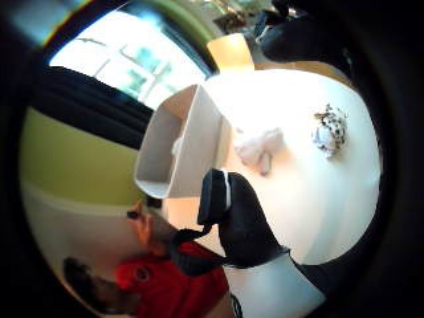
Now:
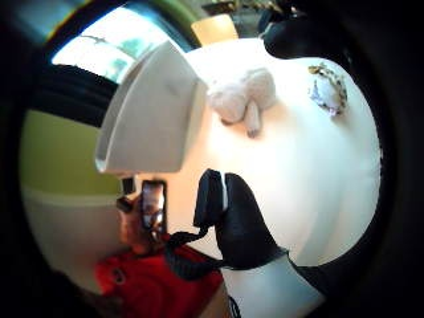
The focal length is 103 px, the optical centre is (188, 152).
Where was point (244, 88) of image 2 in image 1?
[261, 144]
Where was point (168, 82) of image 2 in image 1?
[203, 129]
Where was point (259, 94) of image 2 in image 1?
[271, 148]
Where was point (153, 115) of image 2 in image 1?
[194, 159]
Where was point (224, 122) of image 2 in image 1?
[243, 163]
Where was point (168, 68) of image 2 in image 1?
[203, 115]
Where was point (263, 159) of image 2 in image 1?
[269, 192]
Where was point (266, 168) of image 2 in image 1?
[271, 199]
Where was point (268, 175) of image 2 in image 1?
[271, 203]
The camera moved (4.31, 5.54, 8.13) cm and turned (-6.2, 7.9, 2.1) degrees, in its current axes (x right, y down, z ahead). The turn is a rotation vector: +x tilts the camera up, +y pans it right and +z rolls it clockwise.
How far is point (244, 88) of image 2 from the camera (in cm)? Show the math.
In image 1: (261, 144)
Lens distortion: too large to triangulate
Estimated depth ~ 13.0 cm
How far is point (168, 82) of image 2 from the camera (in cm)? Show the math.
In image 1: (203, 129)
Lens distortion: too large to triangulate
Estimated depth ~ 19.3 cm
